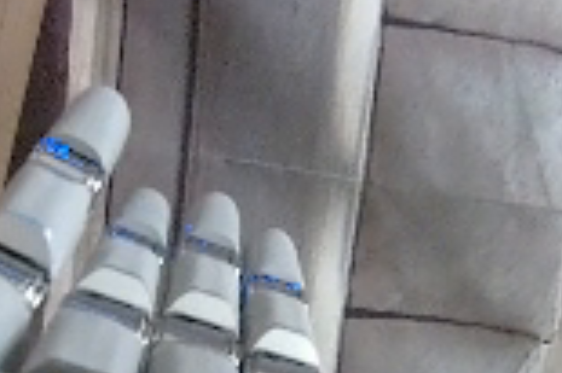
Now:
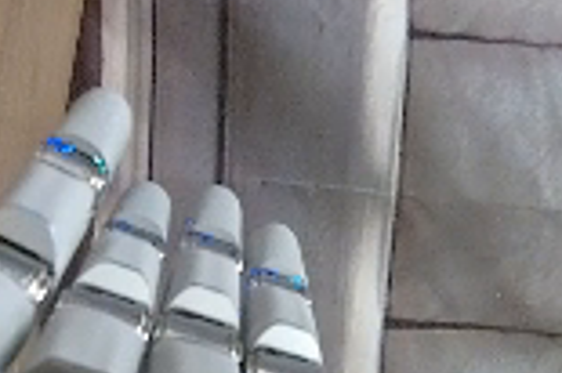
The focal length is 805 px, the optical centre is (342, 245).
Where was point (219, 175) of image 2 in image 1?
[184, 153]
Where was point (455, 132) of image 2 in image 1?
[424, 121]
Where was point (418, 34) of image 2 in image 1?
[392, 21]
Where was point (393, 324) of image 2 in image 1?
[353, 312]
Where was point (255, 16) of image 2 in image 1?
out of view
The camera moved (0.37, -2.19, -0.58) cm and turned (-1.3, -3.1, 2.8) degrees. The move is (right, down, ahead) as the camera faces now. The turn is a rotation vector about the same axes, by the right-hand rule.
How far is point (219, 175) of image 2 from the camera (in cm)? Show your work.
Same point in image 1: (184, 153)
Lens distortion: small, but non-square pixels can throw off triangulation
Depth by eye ~ 54.4 cm
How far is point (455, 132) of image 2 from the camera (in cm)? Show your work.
Same point in image 1: (424, 121)
Lens distortion: small, but non-square pixels can throw off triangulation
Depth by eye ~ 52.9 cm
